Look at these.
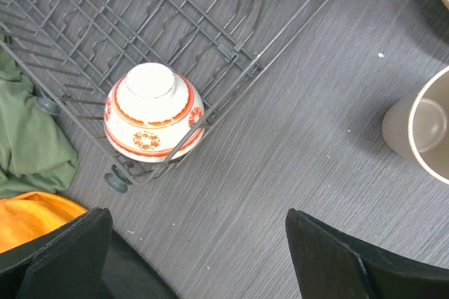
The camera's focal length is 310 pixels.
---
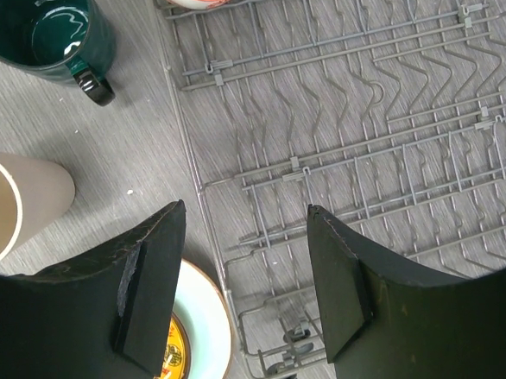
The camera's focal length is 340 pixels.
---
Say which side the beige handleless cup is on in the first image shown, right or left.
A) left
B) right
B
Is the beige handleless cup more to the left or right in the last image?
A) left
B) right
A
